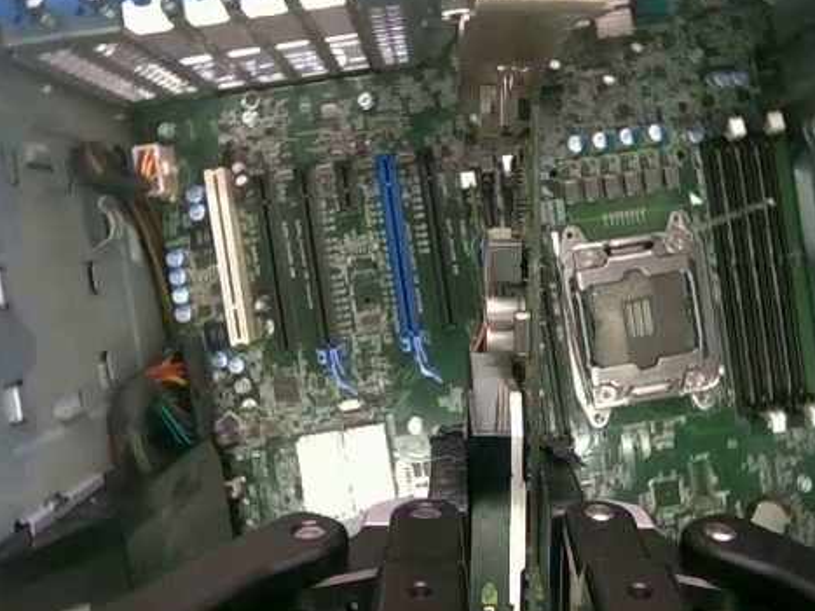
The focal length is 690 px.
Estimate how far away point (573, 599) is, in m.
0.095
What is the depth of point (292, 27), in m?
0.263
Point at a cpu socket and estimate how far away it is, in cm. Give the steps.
Location: (637, 313)
Opposite edges: (625, 238), (650, 401)
Size in pixels = sqrt((650 - 625)^2 + (401 - 238)^2) = 165 px
True size: about 8.3 cm
Distance = focal length * true size / size in pixels = 690 * 8.3 / 165 = 34.7 cm
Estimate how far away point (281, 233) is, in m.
0.342
